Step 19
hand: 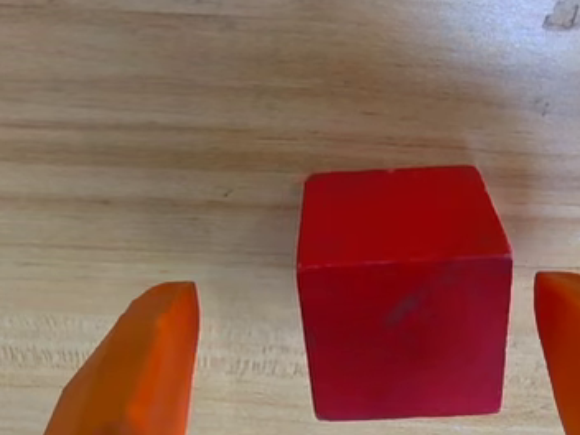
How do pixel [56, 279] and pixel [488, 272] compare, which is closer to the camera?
pixel [488, 272]
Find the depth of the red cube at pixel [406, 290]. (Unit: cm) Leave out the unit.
11.9
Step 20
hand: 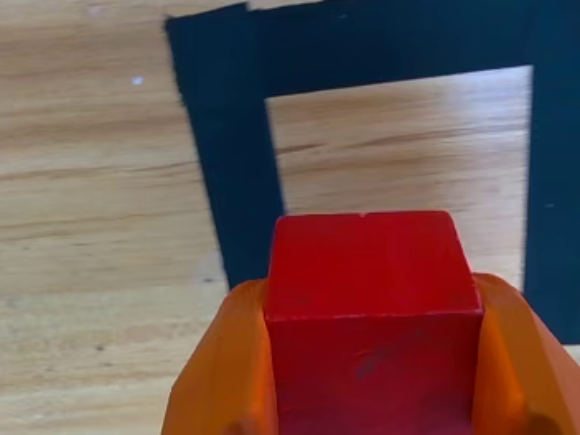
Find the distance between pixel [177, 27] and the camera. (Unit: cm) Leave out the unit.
15.3
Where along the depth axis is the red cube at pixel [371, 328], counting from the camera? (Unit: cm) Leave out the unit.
11.4
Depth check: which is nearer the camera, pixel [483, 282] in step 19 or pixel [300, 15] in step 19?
pixel [483, 282] in step 19
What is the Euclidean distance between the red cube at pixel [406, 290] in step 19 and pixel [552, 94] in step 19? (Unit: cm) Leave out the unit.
5.9
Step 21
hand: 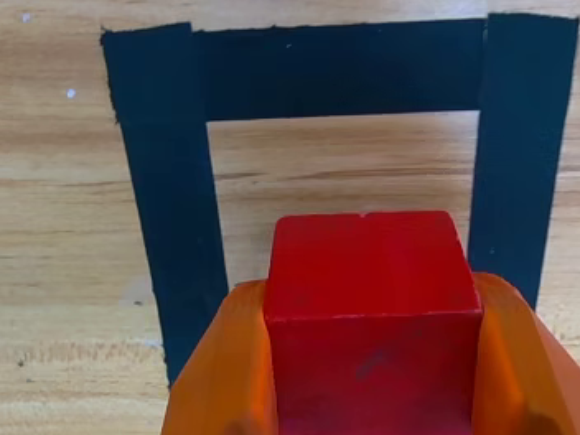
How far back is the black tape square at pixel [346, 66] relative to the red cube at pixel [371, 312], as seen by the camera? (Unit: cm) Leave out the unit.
3.1
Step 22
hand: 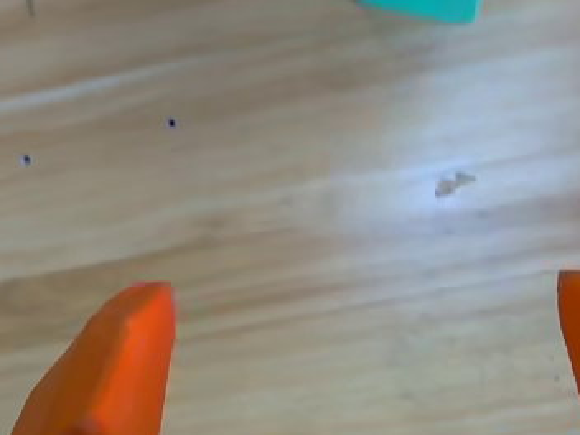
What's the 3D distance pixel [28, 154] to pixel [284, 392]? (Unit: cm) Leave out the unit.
16.0
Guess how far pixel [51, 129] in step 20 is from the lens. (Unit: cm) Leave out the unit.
16.6
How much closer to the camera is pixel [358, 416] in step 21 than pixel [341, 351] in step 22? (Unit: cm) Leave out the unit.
18.2
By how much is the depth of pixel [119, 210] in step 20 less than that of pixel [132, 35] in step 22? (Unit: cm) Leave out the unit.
9.7
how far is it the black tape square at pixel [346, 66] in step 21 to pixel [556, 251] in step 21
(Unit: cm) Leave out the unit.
7.1
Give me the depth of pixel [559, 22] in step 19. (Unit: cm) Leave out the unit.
13.4
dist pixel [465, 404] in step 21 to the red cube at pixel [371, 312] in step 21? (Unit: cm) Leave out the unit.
2.9
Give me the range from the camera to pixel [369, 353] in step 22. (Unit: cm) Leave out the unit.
30.5
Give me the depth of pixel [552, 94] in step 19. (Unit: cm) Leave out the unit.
14.1
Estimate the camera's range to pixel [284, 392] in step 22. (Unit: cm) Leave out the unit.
31.5
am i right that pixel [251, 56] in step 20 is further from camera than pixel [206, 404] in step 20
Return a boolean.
True
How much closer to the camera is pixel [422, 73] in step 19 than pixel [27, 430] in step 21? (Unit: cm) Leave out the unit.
5.7
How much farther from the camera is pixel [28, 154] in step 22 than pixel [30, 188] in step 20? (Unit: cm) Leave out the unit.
11.7
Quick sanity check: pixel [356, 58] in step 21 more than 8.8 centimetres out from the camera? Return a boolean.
True
